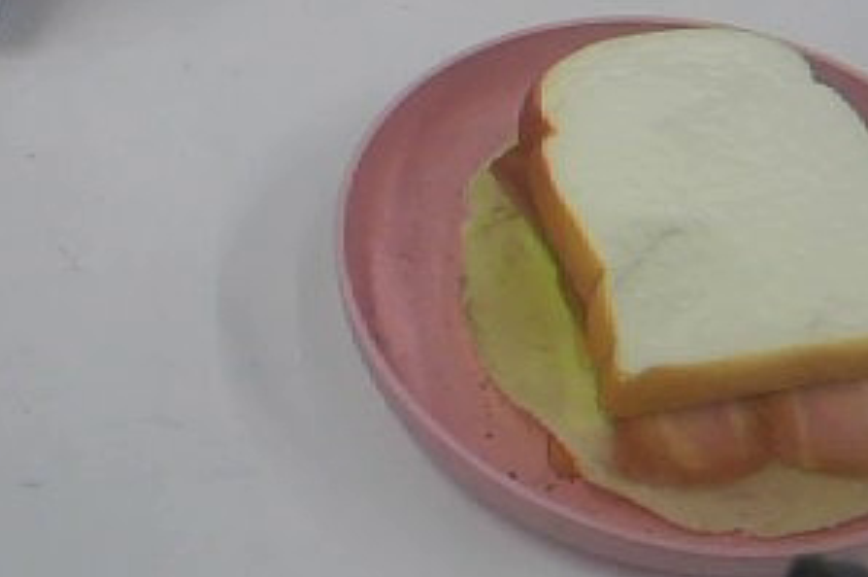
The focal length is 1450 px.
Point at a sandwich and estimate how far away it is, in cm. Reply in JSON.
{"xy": [715, 292], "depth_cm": 39.7}
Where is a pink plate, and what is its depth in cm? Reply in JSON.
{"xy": [403, 199], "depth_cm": 47.1}
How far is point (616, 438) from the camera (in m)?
0.399
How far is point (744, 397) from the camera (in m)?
0.399
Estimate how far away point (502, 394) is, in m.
0.426
